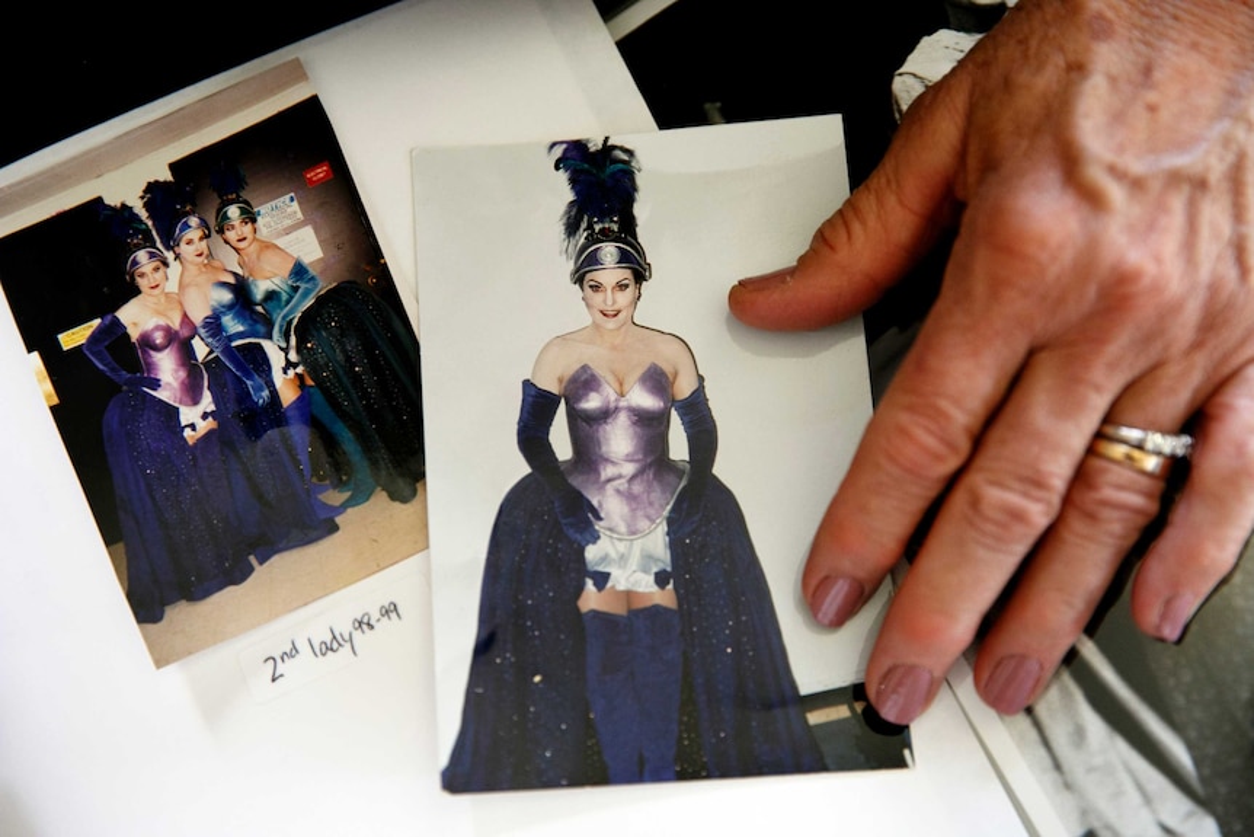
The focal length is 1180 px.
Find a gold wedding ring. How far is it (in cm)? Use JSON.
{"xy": [1149, 440], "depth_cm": 25.0}
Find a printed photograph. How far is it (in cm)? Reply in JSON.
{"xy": [635, 462], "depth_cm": 27.7}
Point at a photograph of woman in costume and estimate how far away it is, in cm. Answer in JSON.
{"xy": [621, 556], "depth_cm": 27.3}
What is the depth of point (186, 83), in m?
0.30
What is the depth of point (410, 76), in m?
0.31
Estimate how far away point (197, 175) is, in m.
0.30
